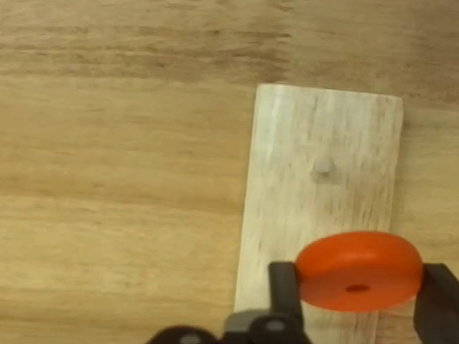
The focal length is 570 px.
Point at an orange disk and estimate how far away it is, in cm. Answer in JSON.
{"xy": [360, 267], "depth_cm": 15.4}
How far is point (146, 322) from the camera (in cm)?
22.2
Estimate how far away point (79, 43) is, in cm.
21.3
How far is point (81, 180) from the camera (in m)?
0.218
